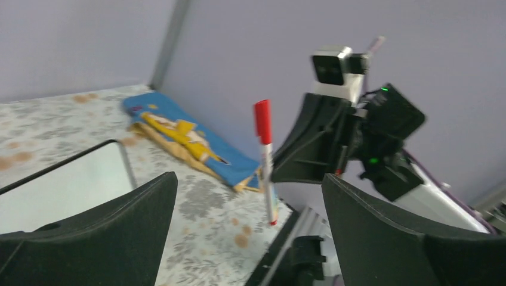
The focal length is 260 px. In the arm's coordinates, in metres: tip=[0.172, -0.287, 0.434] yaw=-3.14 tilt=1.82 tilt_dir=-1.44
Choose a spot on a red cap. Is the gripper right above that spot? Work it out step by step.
Red cap: pixel (262, 106)
Going straight down, the gripper lands: below the image
Error right in the image ≈ 0.008 m
Error up in the image ≈ 0.094 m
Image right, in the arm's axes = (cos(yaw), sin(yaw)) = (cos(-3.14), sin(-3.14)) = (-1.000, -0.002)
Image up, in the arm's axes = (-sin(yaw), cos(yaw)) = (0.002, -1.000)
Move = error right × image right + error up × image up = 0.008 × (-1.000, -0.002) + 0.094 × (0.002, -1.000) = (-0.008, -0.094) m
New position = tip + move = (0.172, -0.287) + (-0.008, -0.094) = (0.164, -0.381) m
Distance to move = √((-0.008)² + (-0.094)²) = 0.094 m
Lined up (within 0.02 m)? 0.094 ≥ 0.02, so no
